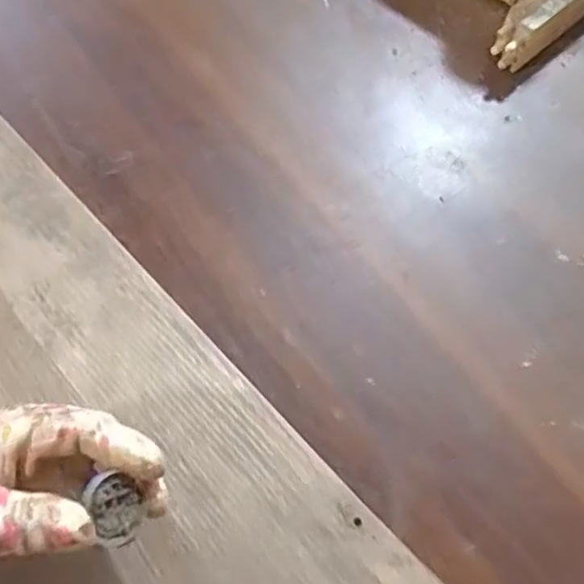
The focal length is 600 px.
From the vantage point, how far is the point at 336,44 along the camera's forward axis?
0.564 metres

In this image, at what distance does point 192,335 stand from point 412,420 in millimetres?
162

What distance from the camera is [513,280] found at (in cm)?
49.8

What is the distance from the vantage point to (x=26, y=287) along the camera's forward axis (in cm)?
41.7

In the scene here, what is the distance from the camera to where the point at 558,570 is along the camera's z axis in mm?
436

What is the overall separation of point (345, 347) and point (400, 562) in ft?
0.457

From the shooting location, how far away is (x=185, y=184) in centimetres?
51.7

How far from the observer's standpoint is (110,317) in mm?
414

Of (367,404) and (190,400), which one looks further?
(367,404)

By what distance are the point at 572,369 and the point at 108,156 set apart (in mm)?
397

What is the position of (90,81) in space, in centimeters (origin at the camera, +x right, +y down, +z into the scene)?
(-20.7, -21.3, 56.4)

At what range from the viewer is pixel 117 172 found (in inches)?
20.04

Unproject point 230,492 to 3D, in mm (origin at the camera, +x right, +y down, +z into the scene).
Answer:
(-40, 112, 388)

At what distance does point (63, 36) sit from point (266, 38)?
232 mm

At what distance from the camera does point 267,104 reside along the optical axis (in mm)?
550

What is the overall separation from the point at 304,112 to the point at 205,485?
324 mm

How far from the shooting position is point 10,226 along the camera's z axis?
1.425 ft

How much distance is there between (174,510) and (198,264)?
176 mm

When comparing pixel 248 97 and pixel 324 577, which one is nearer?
pixel 324 577

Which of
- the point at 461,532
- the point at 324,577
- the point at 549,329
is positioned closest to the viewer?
the point at 324,577

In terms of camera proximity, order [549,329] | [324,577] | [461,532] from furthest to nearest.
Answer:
[549,329] → [461,532] → [324,577]

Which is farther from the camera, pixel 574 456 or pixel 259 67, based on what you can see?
pixel 259 67

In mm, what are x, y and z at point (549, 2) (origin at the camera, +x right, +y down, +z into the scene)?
(226, -256, 520)
